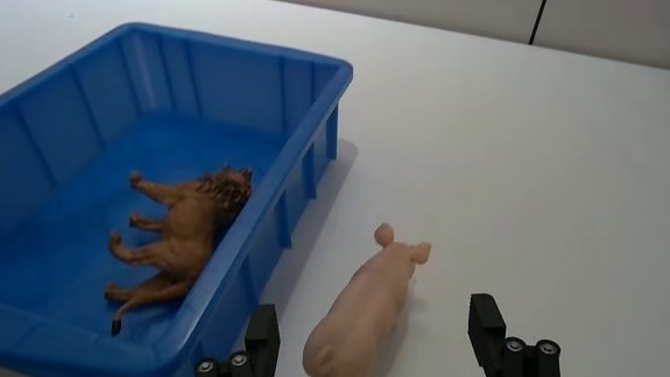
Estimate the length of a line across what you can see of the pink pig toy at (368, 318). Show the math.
True size ≈ 3.0 cm
Endpoints: (335, 301), (392, 331)
Apparent size = √((392 - 335)² + (331 - 301)²) = 64 px
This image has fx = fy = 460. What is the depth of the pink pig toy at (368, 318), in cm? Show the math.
Depth = focal length × true size / apparent size = 460 × 3.0 / 64 = 21.6 cm
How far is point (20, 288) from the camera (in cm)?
24.9
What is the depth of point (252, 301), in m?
0.24
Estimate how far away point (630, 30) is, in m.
0.51
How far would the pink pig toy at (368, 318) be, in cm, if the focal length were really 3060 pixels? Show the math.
Depth = focal length × true size / apparent size = 3060 × 3.0 / 64 = 143.4 cm
